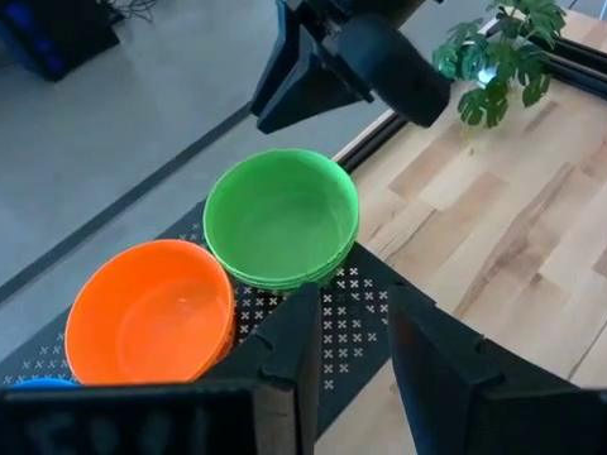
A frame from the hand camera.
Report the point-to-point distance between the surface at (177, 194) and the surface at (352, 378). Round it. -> Best guess: 158 cm.
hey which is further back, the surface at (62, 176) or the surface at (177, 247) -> That's the surface at (62, 176).
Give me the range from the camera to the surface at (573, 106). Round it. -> Approximately 60 cm.
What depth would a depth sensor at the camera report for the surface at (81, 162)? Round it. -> About 195 cm from the camera.
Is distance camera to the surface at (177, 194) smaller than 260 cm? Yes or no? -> yes
